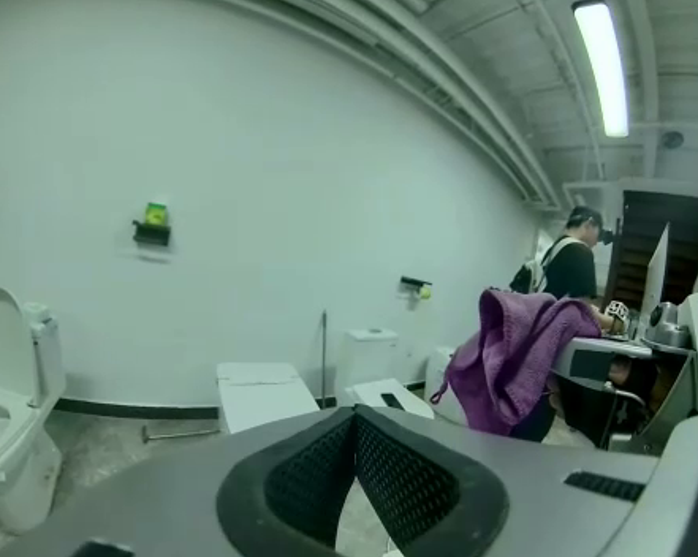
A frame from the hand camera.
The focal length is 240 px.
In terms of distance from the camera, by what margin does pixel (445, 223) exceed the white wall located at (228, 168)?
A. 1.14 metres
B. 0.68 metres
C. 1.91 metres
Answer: A
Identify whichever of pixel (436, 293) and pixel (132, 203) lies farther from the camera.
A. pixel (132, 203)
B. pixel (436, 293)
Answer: B
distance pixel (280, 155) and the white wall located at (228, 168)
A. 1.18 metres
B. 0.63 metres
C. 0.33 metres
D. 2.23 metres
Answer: C
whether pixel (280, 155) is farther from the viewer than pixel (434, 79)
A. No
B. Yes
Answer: A
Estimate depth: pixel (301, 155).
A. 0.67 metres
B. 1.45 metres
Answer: B
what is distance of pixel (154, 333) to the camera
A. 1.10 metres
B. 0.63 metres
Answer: A
